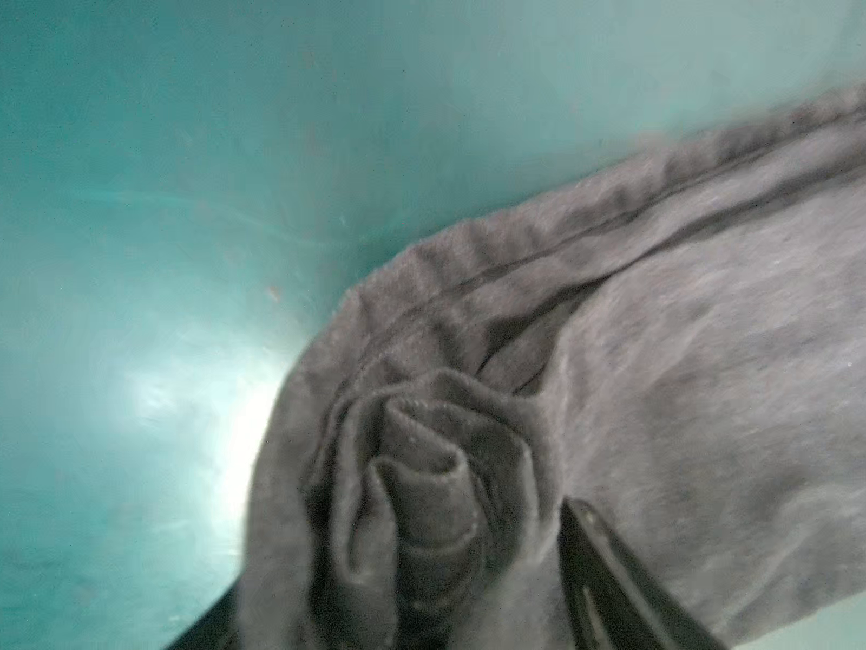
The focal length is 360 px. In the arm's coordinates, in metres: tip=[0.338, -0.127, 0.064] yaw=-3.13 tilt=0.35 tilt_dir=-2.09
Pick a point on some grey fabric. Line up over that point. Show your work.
Grey fabric: pixel (686, 344)
Spot straight below the gripper: (427, 427)
Gap right in the image ≈ 0.098 m
Gap up in the image ≈ 0.033 m
Image right, in the arm's axes = (cos(yaw), sin(yaw)) = (cos(-3.13), sin(-3.13)) = (-1.000, -0.012)
Image up, in the arm's axes = (-sin(yaw), cos(yaw)) = (0.012, -1.000)
Move = gap right * image right + gap up * image up = 0.098 * (-1.000, -0.012) + 0.033 * (0.012, -1.000) = (-0.098, -0.034) m
Goal = tip + move = (0.338, -0.127) + (-0.098, -0.034) = (0.240, -0.161) m
Distance to move = sqrt((-0.098)^2 + (-0.034)^2) = 0.104 m
Lined up already (within 0.02 m)? 0.104 >= 0.02, so no
